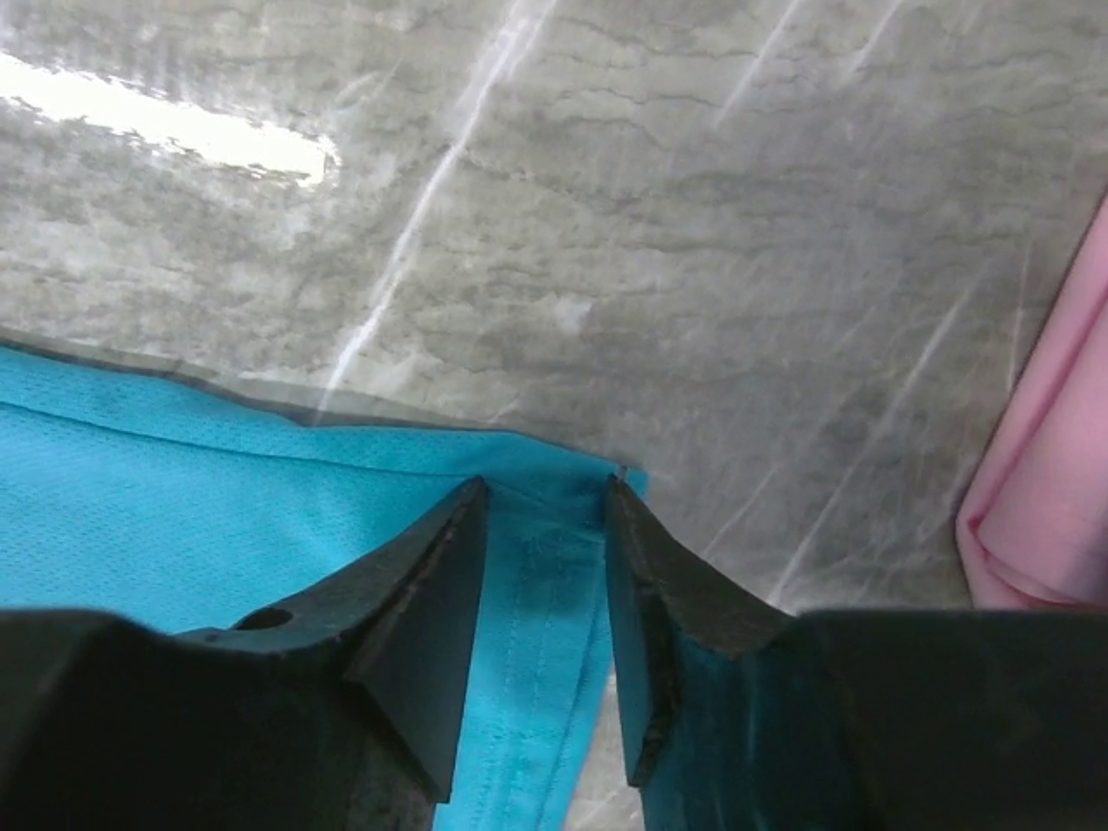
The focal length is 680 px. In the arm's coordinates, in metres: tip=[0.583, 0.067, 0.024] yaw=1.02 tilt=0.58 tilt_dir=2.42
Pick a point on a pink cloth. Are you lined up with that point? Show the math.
Pink cloth: pixel (1032, 518)
Where the gripper would land: (542, 492)
Error right in the picture ~ 0.106 m
Error up in the picture ~ -0.004 m
Picture right, in the arm's axes = (cos(yaw), sin(yaw)) = (cos(1.02), sin(1.02)) = (0.523, 0.852)
Picture up, in the arm's axes = (-sin(yaw), cos(yaw)) = (-0.852, 0.523)
Move = error right * picture right + error up * picture up = 0.106 * (0.523, 0.852) + (-0.004) * (-0.852, 0.523) = (0.059, 0.088) m
Target = tip + move = (0.583, 0.067) + (0.059, 0.088) = (0.642, 0.155) m
Length of the move = sqrt(0.059**2 + 0.088**2) = 0.106 m
Lined up (within 0.02 m)? 0.106 >= 0.02, so no
